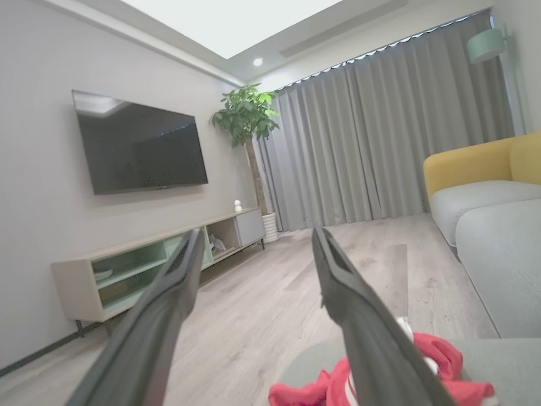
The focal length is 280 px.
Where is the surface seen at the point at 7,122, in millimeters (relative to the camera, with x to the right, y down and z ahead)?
(-1535, -477, 1501)

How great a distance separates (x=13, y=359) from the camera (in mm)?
1334

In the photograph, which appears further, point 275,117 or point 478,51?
point 275,117

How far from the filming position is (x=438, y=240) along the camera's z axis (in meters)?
2.181

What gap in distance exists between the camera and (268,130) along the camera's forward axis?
3355 mm

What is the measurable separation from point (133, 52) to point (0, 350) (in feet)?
7.902

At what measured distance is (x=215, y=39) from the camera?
9.718ft

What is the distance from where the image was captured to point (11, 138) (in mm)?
1509

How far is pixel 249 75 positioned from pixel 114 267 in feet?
10.509

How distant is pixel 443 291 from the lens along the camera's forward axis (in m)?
1.352

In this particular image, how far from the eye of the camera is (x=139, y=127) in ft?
7.224

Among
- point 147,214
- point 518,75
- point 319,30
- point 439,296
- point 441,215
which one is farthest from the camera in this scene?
point 319,30

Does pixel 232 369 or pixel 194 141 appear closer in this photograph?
pixel 232 369

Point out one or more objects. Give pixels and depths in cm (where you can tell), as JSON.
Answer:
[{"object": "wall TV", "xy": [143, 146], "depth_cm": 220.7}, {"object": "potted plant", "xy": [244, 112], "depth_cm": 317.7}, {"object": "garment", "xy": [445, 361], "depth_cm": 31.9}, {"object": "low cabinet", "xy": [143, 270]}]

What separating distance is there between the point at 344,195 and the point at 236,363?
117.30 inches

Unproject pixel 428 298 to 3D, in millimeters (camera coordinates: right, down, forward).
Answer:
(751, 454, 1316)

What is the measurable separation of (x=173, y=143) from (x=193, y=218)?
0.739 metres

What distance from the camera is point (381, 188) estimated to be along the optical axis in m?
3.555
